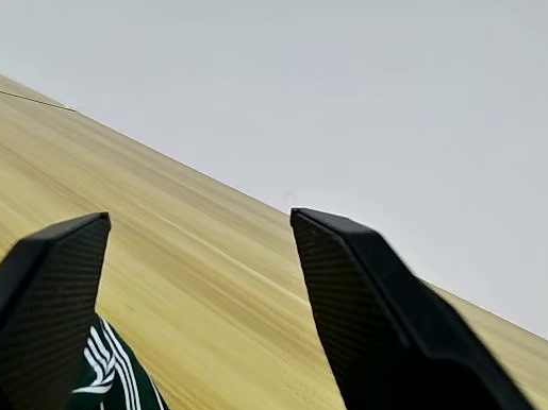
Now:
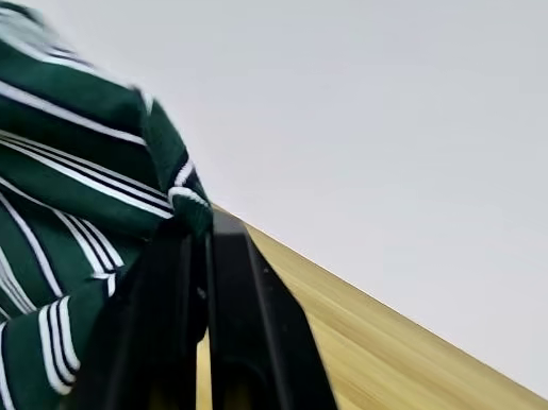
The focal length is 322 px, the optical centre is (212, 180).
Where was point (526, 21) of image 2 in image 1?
out of view
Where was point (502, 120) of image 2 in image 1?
[525, 36]
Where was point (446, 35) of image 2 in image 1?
out of view
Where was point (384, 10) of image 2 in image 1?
out of view
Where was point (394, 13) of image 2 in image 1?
out of view
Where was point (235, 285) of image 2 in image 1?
on the gripper
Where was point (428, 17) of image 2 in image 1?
out of view
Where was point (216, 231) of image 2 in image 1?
on the gripper
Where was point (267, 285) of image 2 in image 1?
on the gripper
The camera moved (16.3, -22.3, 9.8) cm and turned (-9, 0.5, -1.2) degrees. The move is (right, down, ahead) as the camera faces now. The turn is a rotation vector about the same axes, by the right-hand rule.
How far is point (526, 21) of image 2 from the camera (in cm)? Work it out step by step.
Match in image 1: out of view, so can't triangulate
Estimated depth ~ 33.1 cm
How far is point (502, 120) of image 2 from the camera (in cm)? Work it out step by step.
Match in image 1: (525, 36)
Lens distortion: small
Without the rotation = (525, 36) rotated by (9, -0.5, 1.2) degrees = (550, -21)
Disparity in y = -21 - 120 = -141 px
Pixels from centre = -21 - 180 = -201 px
Depth = (focal length * move down - pixels from centre * move ahead) / disparity = (322 * (-22.3) - (-201) * 9.8) / (-141) = (-7180.6 - (-1969.8)) / (-141) = -5210.8 / (-141) = 37.0 cm
